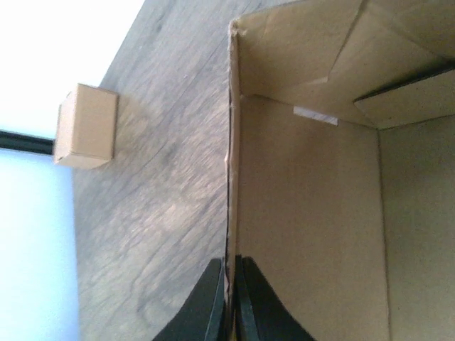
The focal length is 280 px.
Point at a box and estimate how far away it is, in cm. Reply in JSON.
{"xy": [86, 127], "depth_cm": 41.3}
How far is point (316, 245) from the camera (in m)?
0.131
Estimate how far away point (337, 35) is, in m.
0.089
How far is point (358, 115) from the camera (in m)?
0.140
